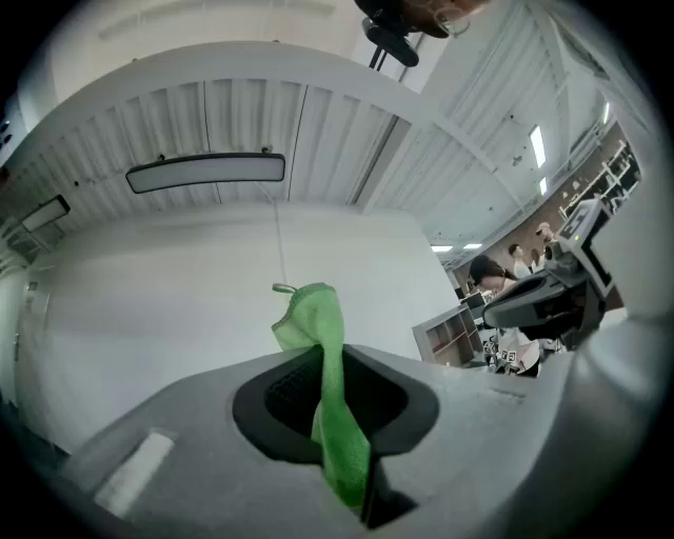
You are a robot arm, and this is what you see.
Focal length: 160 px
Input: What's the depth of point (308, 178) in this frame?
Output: 57.0 inches
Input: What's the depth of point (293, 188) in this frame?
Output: 59.3 inches
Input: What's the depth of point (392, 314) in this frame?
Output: 51.6 inches
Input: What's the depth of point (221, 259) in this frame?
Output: 43.4 inches
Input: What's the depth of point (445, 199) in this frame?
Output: 84.1 inches
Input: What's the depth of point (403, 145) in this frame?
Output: 45.1 inches
